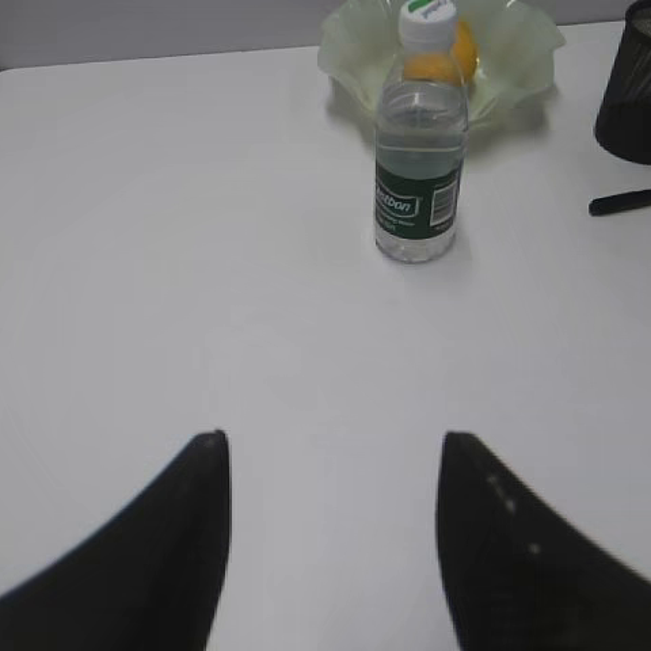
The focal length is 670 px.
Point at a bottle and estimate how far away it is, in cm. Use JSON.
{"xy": [421, 132], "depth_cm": 39.9}
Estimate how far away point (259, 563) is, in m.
0.34
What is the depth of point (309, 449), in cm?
38.1
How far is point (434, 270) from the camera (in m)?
0.47
